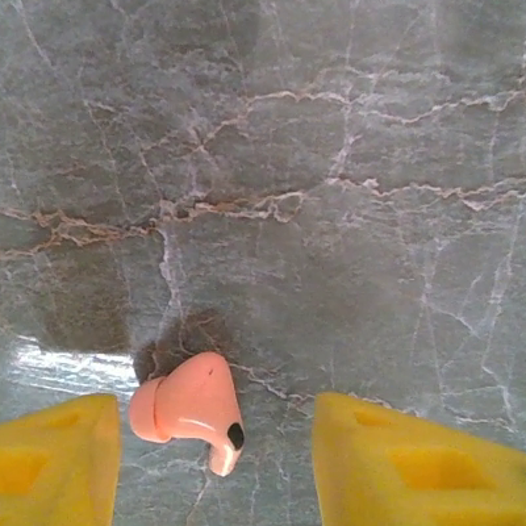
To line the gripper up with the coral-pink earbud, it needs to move 6 mm left.
